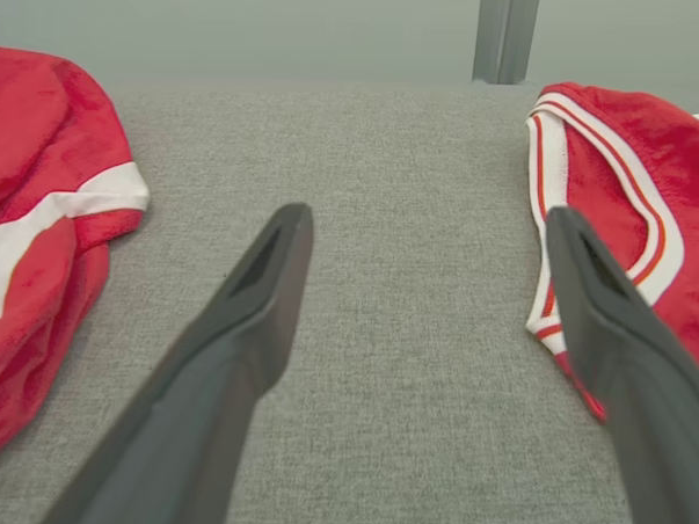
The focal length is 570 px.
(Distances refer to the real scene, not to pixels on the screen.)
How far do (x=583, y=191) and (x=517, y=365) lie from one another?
121mm

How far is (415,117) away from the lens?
0.378 m

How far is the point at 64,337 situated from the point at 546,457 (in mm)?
183

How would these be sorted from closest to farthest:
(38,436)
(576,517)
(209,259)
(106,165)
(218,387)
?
(218,387), (576,517), (38,436), (209,259), (106,165)

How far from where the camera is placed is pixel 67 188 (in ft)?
0.933

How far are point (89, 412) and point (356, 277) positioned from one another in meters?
0.113

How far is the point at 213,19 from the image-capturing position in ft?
2.299

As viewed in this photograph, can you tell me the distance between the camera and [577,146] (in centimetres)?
29.1

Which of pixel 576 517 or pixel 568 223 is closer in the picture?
pixel 568 223

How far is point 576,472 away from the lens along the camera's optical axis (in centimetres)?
19.2

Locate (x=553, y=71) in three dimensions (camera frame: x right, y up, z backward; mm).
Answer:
(280, 262, -729)

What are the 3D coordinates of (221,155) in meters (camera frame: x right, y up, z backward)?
(-0.075, 0.064, -0.339)

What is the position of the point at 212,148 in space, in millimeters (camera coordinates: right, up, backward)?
(-82, 69, -347)

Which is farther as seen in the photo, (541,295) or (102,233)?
(102,233)

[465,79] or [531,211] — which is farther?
[465,79]

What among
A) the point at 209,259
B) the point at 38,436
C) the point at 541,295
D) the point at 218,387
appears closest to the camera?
the point at 218,387

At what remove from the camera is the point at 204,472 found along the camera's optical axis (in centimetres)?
7.1

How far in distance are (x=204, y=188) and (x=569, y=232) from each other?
0.251 meters

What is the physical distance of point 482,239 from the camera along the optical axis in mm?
273

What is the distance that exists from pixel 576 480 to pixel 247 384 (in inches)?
5.98

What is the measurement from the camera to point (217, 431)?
0.074 meters

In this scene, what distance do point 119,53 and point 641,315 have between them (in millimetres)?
788

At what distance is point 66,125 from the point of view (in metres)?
0.323
